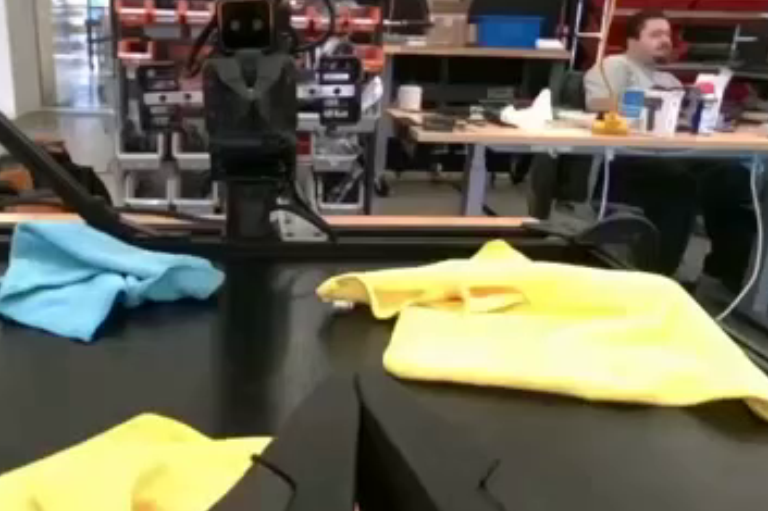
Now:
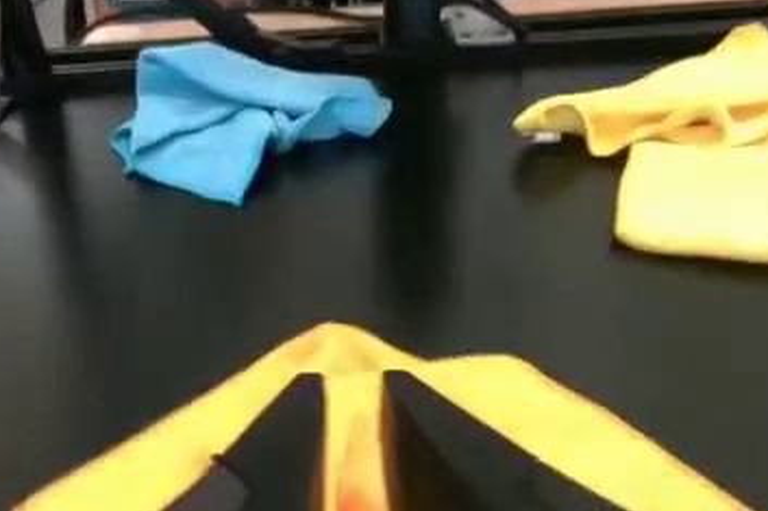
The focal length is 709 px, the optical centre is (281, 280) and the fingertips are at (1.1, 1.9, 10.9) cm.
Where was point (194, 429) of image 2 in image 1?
[29, 482]
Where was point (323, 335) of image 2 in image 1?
[143, 422]
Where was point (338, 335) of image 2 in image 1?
[155, 422]
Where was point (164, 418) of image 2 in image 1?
[0, 475]
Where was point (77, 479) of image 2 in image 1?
out of view
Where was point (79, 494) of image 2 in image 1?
out of view
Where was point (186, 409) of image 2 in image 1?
[22, 469]
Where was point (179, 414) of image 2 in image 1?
[15, 472]
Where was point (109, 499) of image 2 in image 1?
out of view
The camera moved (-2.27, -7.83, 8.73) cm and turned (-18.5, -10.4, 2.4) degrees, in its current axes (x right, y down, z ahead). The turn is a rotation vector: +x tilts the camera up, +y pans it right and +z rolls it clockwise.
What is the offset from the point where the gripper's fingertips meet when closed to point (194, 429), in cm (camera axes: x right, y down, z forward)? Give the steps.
Match in image 1: (29, 482)
Lens distortion: small
Corrected for the turn = (29, 482) rotated by (18.5, 10.4, -2.4) degrees = (177, 251)
Parallax in y = 251 − 429 = -178 px
Pixels from centre = 251 − 280 = -29 px
Depth = (focal length × move down − pixels from centre × move ahead) / parallax = (709 × (-7.83) − (-29) × 8.73) / (-178) = (-5551.47 − (-253.17)) / (-178) = -5298.3 / (-178) = 29.8 cm
Right of the camera = (x − centre x) × depth / focal length = (194 − 281) × 29.8 / 709 = -3.7 cm
Down from the camera = (y − centre y) × depth / focal length = (429 − 280) × 29.8 / 709 = 6.3 cm
Offset = (right, down, depth) − fingertips = (-3.7, 6.3, 29.8) − (1.1, 1.9, 10.9) = (-4.8, 4.4, 18.9) cm
Is that point where the fingertips would close? no
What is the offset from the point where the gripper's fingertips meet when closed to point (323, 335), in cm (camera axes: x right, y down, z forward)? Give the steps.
Match in image 1: (143, 422)
Lens distortion: small
Corrected for the turn = (143, 422) rotated by (18.5, 10.4, -2.4) degrees = (276, 193)
Parallax in y = 193 − 335 = -142 px
Pixels from centre = 193 − 280 = -87 px
Depth = (focal length × move down − pixels from centre × move ahead) / parallax = (709 × (-7.83) − (-87) × 8.73) / (-142) = (-5551.47 − (-759.51)) / (-142) = -4791.96 / (-142) = 33.7 cm
Right of the camera = (x − centre x) × depth / focal length = (323 − 281) × 33.7 / 709 = 2.0 cm
Down from the camera = (y − centre y) × depth / focal length = (335 − 280) × 33.7 / 709 = 2.6 cm
Offset = (right, down, depth) − fingertips = (2.0, 2.6, 33.7) − (1.1, 1.9, 10.9) = (0.9, 0.7, 22.8) cm
Is that point where the fingertips would close? no
